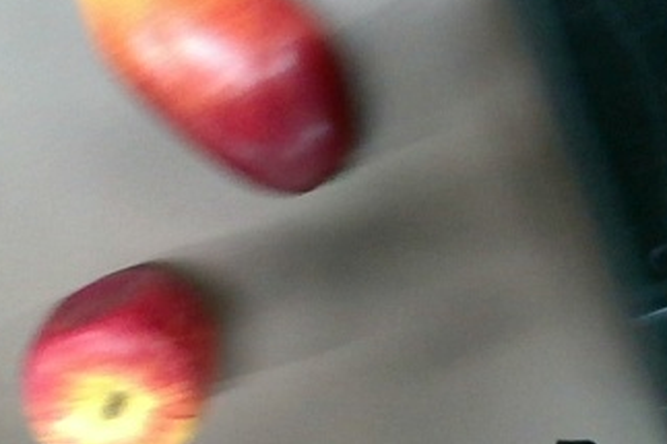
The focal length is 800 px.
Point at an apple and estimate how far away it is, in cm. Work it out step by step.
Pixel: (118, 366)
Edge pixels: (23, 405), (219, 339)
Apparent size = √((219 - 23)² + (405 - 339)²) = 207 px
Real size ≈ 7.3 cm
Distance = focal length × real size / apparent size = 800 × 7.3 / 207 = 28.2 cm
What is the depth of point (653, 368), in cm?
35.2
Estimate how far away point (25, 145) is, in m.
0.319
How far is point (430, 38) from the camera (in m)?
0.311
